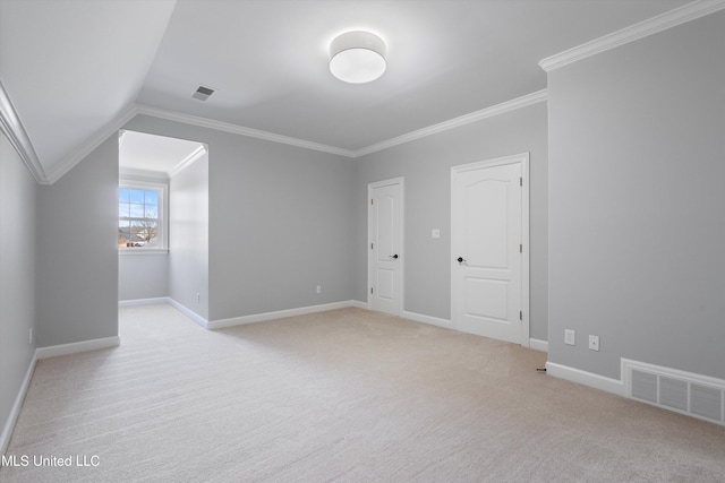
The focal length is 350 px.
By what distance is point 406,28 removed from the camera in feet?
8.50

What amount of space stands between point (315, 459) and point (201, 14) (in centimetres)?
293

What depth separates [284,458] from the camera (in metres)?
1.89

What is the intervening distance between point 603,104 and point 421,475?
296 cm

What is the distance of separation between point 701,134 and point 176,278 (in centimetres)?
685

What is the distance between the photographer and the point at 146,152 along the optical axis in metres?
5.35

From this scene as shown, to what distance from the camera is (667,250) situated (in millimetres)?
2459

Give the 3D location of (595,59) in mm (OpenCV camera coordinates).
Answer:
(1883, -1475, 2826)

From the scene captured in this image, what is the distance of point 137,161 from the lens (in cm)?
590

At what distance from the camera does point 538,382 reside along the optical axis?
9.46 feet

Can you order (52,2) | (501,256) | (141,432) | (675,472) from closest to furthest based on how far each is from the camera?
(52,2)
(675,472)
(141,432)
(501,256)

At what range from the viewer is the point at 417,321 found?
505 cm

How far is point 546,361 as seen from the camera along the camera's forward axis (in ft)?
10.8

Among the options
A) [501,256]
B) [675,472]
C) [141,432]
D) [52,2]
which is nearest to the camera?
[52,2]

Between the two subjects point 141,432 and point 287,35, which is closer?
point 141,432

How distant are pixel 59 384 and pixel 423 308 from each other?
4.00m

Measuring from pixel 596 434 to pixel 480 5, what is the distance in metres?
2.84

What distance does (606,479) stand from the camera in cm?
172

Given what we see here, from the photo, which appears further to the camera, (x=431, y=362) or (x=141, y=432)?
(x=431, y=362)

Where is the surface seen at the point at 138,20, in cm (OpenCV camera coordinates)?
(-127, -125, 198)

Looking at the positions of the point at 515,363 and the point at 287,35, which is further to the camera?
the point at 515,363

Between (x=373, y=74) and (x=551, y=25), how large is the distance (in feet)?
4.43

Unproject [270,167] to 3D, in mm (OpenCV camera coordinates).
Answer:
(-1374, -1096, 5199)
